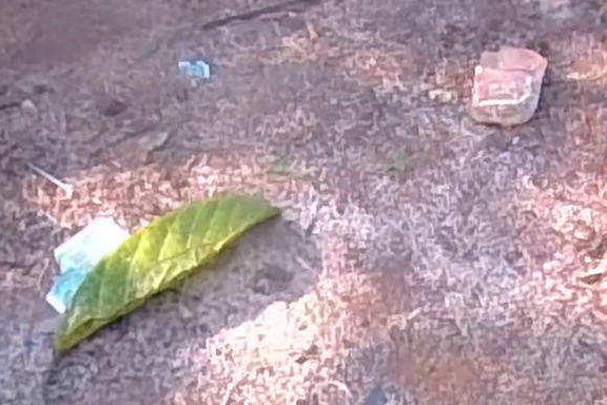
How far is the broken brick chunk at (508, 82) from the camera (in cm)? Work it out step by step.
Endpoints: (508, 46), (508, 126)
True size ≈ 7.6 cm
Size in pixels = 126 − 46 = 80 px
Focal length ≈ 830 px
Depth = focal length × true size / size in pixels = 830 × 7.6 / 80 = 78.8 cm
